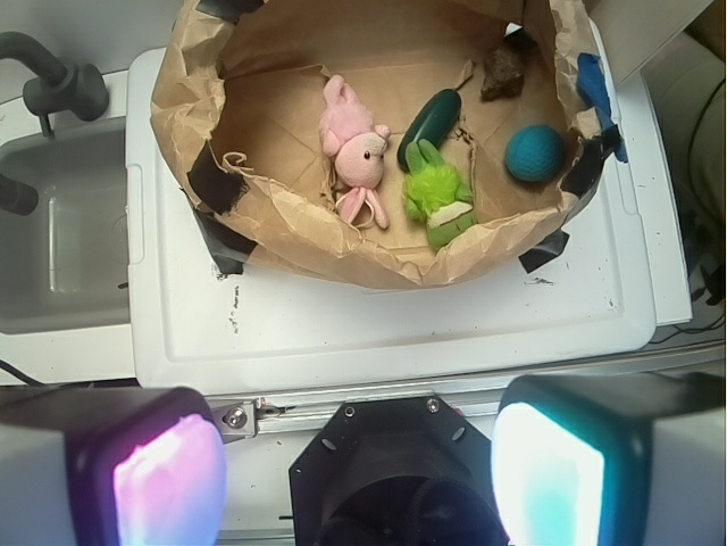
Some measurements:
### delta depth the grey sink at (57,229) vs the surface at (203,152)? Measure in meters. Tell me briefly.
Estimated 0.198 meters.

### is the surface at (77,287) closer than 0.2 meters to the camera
No.

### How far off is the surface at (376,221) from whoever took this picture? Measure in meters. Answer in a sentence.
The camera is 0.285 meters from the surface at (376,221).

